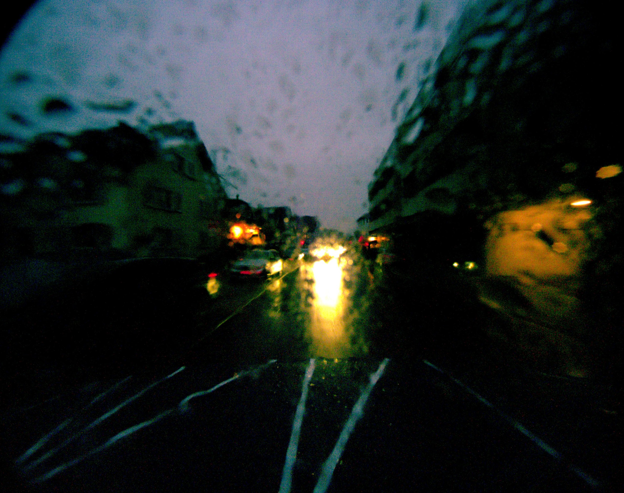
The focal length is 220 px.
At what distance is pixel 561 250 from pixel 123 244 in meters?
20.6

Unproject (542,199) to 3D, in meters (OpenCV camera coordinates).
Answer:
(7.60, -1.64, 7.26)

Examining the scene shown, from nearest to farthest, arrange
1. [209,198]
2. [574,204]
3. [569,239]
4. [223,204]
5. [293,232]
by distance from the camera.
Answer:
[574,204], [569,239], [209,198], [223,204], [293,232]

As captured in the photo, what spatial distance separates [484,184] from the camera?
7.56m

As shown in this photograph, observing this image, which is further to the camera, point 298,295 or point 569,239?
point 569,239

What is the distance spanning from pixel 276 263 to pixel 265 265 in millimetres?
1577

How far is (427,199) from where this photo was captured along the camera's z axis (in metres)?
12.3

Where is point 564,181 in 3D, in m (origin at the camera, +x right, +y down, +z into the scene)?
(7.53, -2.01, 6.56)

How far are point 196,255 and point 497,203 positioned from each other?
692 inches

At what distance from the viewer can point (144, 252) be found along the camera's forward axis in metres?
12.1

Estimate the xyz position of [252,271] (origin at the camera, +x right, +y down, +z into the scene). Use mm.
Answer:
(-2662, 997, 9639)

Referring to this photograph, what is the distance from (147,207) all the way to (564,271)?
20.6m

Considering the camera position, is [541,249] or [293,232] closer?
[541,249]

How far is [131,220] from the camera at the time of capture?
11.3m

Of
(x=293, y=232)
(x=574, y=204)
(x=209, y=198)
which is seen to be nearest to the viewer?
(x=574, y=204)

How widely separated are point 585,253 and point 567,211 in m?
5.11

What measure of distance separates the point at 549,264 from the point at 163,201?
2043 cm

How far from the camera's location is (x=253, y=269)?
31.7ft

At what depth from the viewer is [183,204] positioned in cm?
1509

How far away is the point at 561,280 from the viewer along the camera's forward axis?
970cm

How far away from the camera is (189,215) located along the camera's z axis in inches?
618

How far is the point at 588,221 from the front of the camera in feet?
19.5

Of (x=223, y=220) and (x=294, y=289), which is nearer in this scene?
(x=294, y=289)
